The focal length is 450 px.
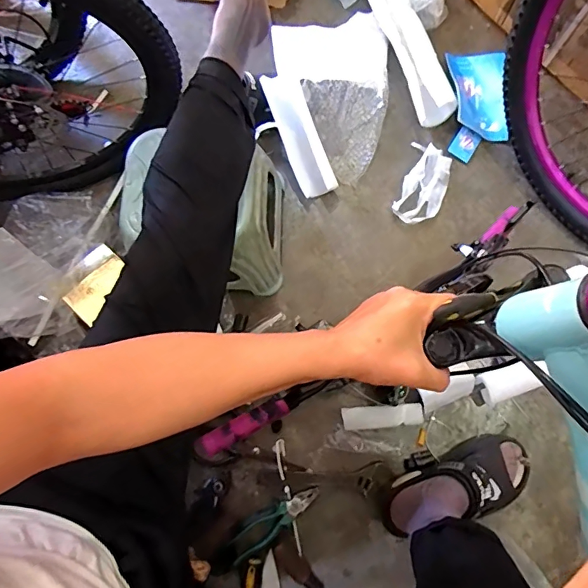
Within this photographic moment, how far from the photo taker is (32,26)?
3.316 ft

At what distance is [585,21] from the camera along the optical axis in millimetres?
842

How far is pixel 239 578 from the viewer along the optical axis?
2.600 ft

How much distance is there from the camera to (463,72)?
1011 mm

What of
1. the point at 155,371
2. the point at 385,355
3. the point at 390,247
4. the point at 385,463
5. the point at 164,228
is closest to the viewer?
the point at 155,371

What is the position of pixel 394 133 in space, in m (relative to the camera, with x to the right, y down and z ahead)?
(0.219, -0.348, 0.972)

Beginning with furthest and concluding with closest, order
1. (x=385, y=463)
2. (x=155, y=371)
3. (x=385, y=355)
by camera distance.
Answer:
(x=385, y=463) → (x=385, y=355) → (x=155, y=371)

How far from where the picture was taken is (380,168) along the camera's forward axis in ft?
3.184

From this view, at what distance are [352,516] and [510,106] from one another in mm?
832

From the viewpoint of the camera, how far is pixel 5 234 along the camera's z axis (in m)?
0.817

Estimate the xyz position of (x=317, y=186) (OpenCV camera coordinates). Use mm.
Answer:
(49, -218, 914)

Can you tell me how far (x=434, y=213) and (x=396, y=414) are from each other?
0.415 metres

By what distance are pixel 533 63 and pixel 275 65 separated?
49.9 centimetres

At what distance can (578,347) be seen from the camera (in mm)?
303

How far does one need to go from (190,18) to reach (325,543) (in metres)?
1.171

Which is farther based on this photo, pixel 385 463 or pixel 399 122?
pixel 399 122

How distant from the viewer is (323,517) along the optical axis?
32.59 inches

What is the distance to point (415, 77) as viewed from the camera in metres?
0.984

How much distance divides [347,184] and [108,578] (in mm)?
785

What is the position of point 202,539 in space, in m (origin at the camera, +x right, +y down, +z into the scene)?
(-0.139, 0.376, 0.707)

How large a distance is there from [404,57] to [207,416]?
92.3 centimetres

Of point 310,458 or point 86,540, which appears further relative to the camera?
point 310,458

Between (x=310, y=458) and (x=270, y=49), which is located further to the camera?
(x=270, y=49)
